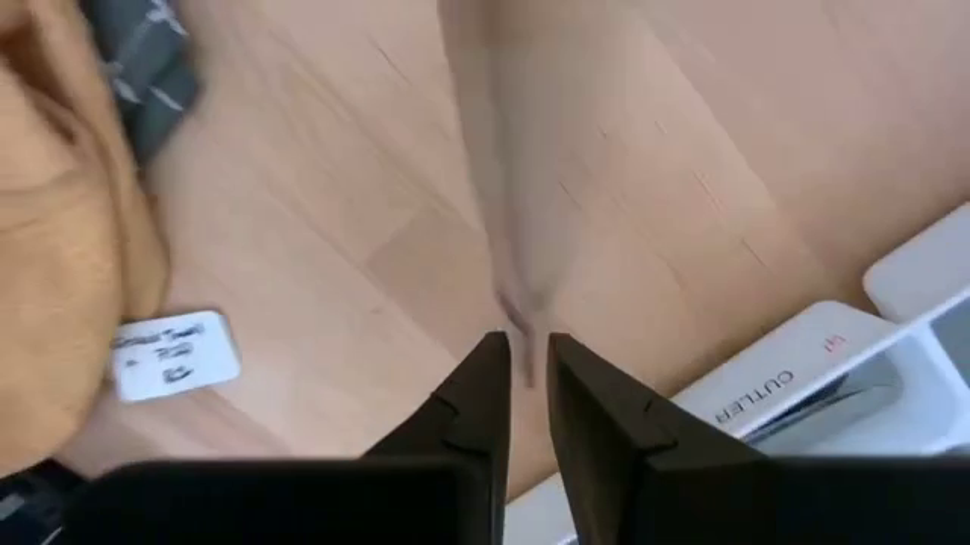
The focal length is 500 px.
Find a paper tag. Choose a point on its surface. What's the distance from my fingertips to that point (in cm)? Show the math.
Where the fingertips would meet: at (533, 356), depth ≈ 10.9 cm
Paper tag: at (173, 356), depth ≈ 21.3 cm
Ahead = object depth - fingertip depth = 21.3 - 10.9 = 10.4 cm
Right of the fingertips ≈ -14.6 cm
Down from the fingertips ≈ 1.8 cm
Straight-line distance = √(ahead² + right² + down²) = √(10.4² + (-14.6)² + 1.8²) = 18.0 cm
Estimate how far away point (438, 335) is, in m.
0.21
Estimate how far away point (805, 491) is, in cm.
3.5
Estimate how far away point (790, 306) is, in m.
0.21
